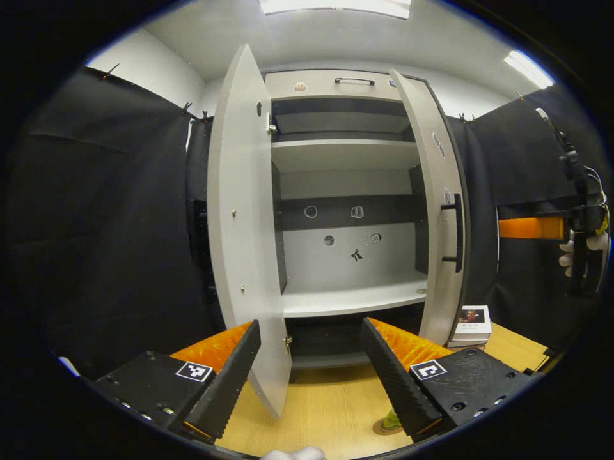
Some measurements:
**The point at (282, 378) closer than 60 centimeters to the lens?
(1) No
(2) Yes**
2

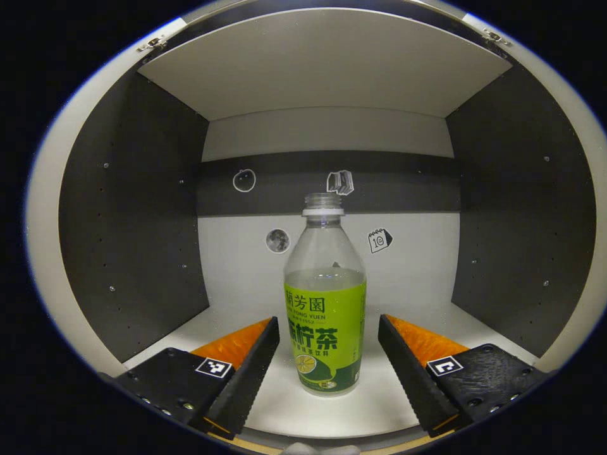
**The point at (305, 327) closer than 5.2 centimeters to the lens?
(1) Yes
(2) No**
2

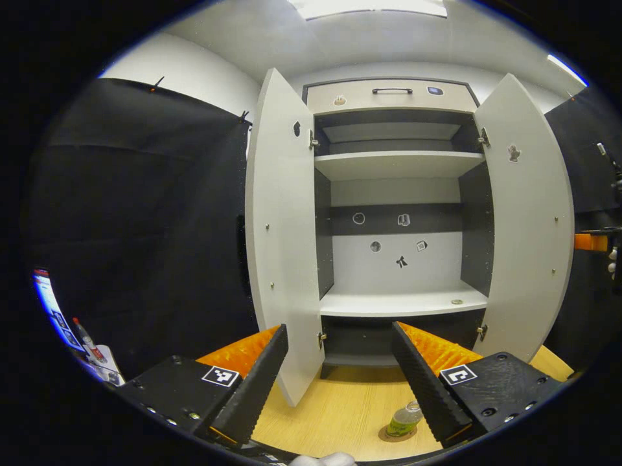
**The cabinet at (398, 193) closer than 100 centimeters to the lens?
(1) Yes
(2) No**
1

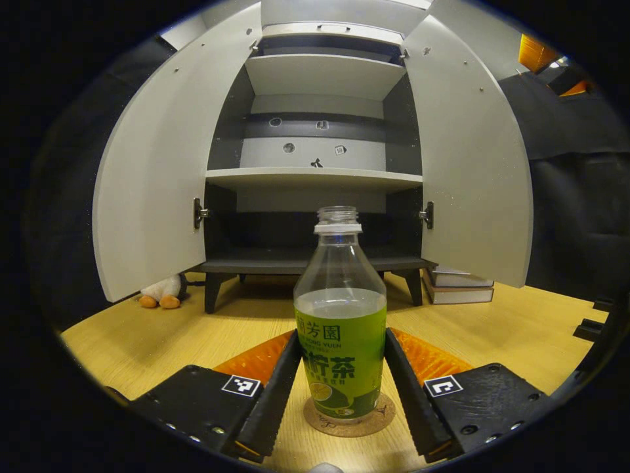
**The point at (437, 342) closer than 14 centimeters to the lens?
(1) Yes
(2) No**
2

